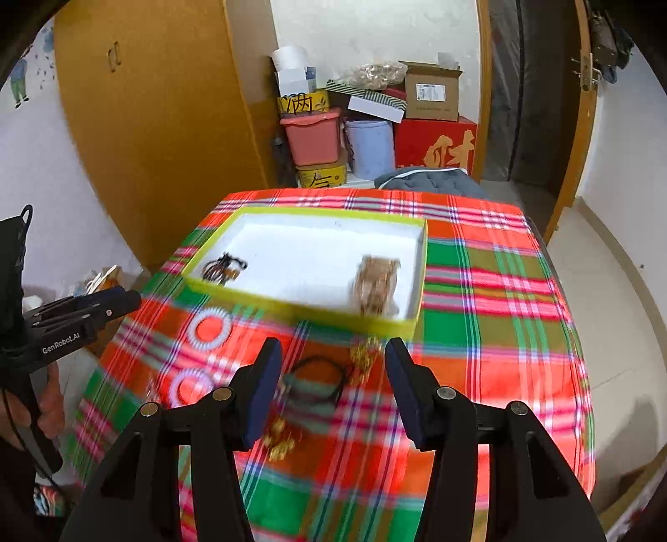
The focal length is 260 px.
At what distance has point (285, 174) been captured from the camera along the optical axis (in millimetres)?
907

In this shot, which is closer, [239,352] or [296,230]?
[239,352]

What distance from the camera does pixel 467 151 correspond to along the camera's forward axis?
3.158ft

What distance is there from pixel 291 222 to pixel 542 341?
0.359 metres

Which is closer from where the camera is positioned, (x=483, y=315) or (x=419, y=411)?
(x=419, y=411)

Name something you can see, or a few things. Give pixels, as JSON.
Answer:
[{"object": "dark bead bracelet", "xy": [223, 267]}]

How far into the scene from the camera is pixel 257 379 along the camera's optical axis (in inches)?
3.39

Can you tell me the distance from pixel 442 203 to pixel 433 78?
813mm

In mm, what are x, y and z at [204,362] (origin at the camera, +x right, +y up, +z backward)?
(-134, -86, -234)

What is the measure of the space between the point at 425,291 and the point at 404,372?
190mm

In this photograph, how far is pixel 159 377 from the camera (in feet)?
0.733

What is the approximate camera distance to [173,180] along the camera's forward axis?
0.724m

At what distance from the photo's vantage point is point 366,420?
0.183 meters

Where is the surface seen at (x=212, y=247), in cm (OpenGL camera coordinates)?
(-17.0, 4.6, -33.4)

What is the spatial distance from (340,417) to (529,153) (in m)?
1.982

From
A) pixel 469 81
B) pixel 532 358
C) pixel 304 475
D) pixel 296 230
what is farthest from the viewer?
pixel 469 81

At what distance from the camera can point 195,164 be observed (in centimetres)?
68.7

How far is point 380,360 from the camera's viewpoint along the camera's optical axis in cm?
21.9
